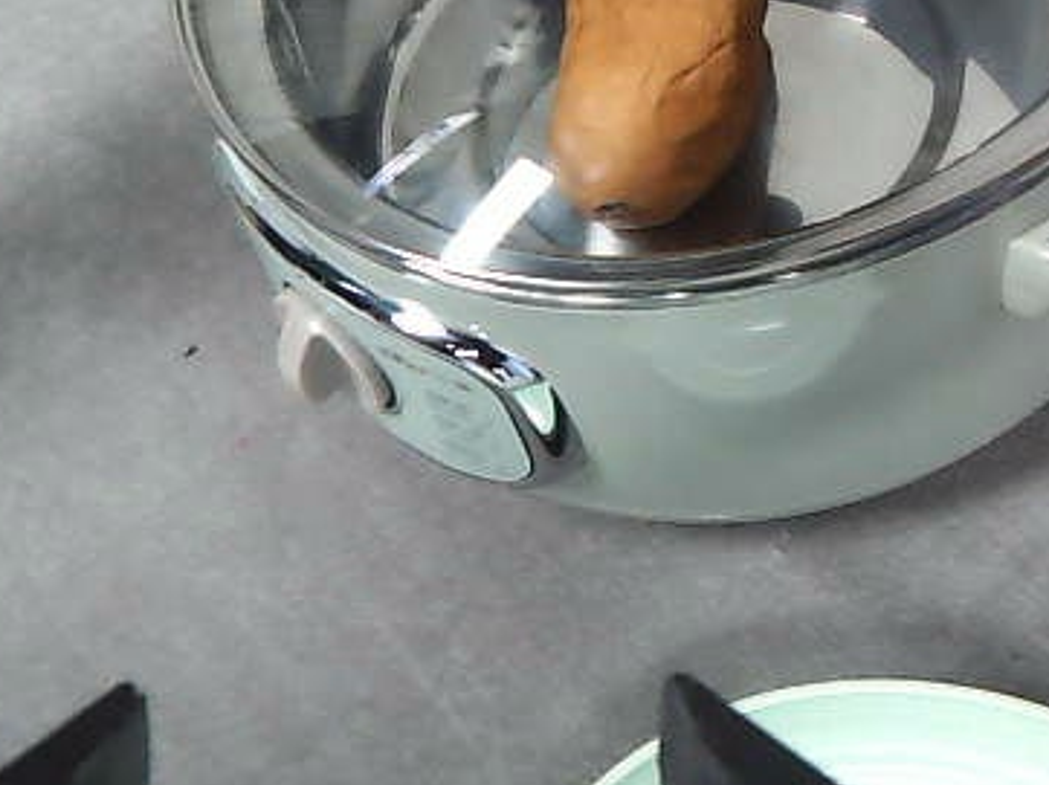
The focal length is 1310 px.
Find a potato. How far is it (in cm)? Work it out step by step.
Pixel: (659, 88)
Edges: (563, 43), (768, 68)
Apparent span = sqrt((768 - 563)**2 + (68 - 43)**2) = 207 px
Real span ~ 5.2 cm
Depth = focal length * real span / apparent span = 1310 * 5.2 / 207 = 32.9 cm
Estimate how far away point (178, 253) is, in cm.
46.7
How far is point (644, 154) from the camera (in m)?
0.322
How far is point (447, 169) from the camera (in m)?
0.402
